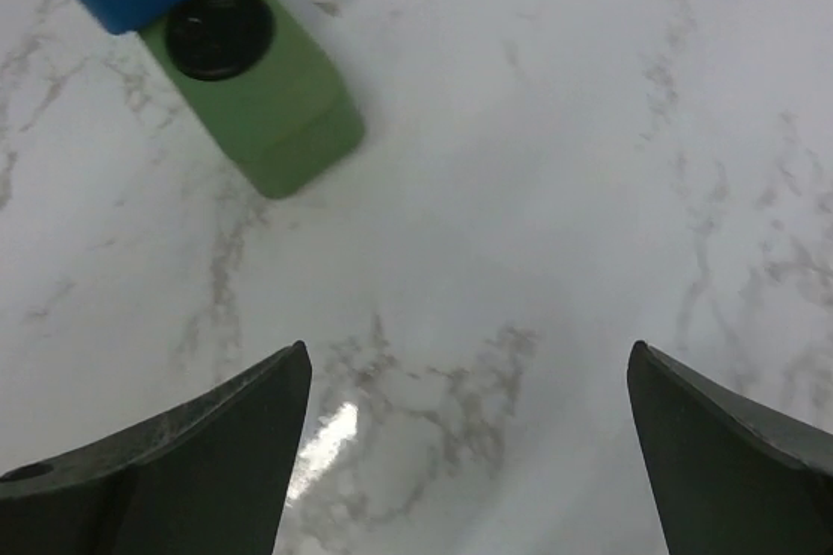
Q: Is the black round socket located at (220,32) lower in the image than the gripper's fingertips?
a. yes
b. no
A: b
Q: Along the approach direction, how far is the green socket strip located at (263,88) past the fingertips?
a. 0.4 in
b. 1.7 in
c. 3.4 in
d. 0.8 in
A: c
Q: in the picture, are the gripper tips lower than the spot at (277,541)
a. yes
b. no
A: b
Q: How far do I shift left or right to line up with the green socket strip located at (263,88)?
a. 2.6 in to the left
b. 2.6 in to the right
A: a
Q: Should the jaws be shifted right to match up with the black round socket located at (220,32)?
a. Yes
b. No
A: b
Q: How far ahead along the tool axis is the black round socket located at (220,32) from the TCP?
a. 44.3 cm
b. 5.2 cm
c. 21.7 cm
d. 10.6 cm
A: d
